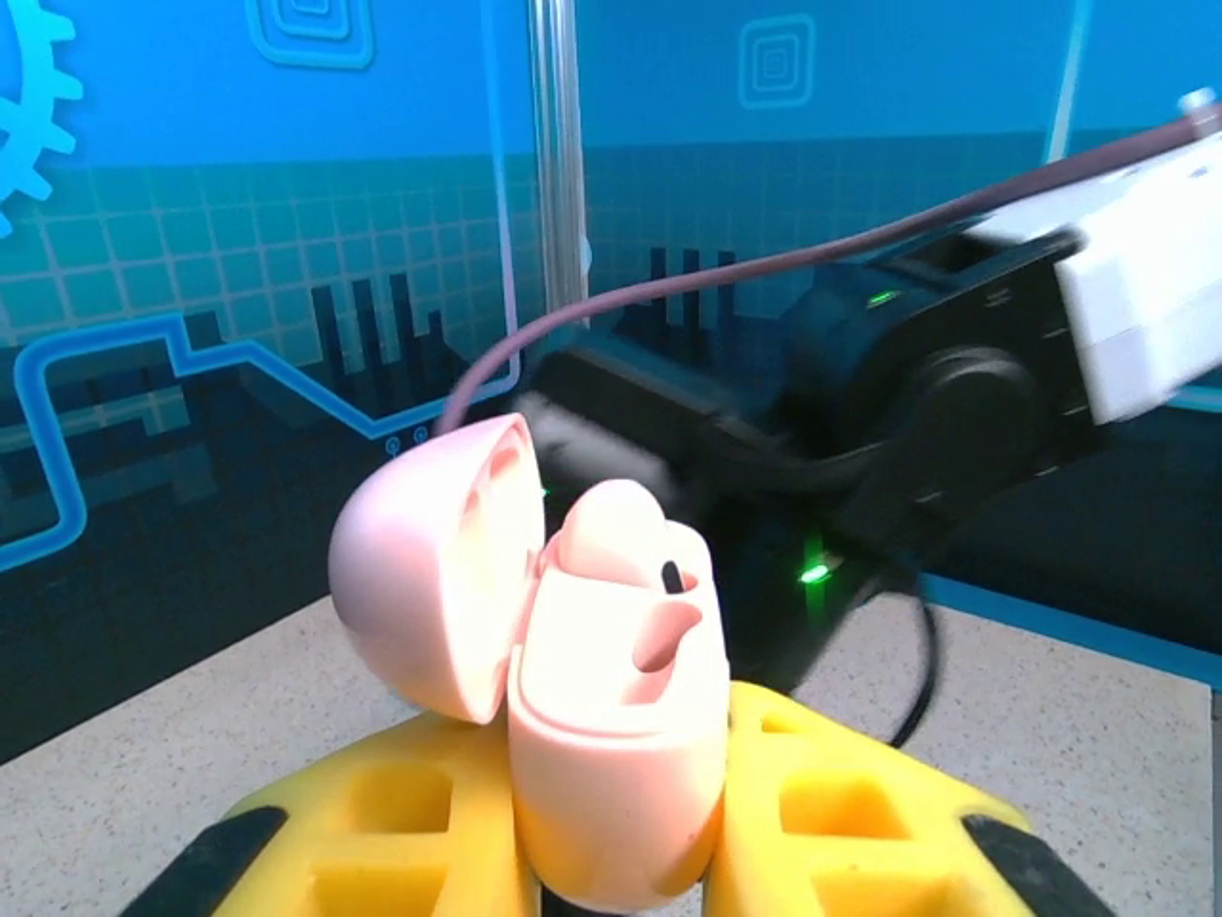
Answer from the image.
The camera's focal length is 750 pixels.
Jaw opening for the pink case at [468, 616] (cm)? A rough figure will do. The pink case at [468, 616]: about 4 centimeters.
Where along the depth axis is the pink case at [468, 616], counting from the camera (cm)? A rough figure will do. 6 centimeters, roughly.
